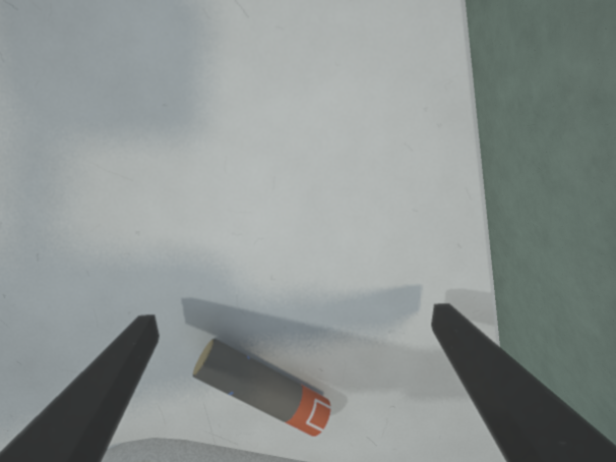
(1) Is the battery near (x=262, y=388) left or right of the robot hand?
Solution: Left
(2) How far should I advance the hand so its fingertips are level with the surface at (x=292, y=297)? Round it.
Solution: Roughly 1 cm
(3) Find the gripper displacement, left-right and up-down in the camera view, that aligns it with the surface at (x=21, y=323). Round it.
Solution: Left by 10 cm, then down by 1 cm
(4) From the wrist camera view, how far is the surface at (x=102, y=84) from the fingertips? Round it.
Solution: Roughly 9 cm
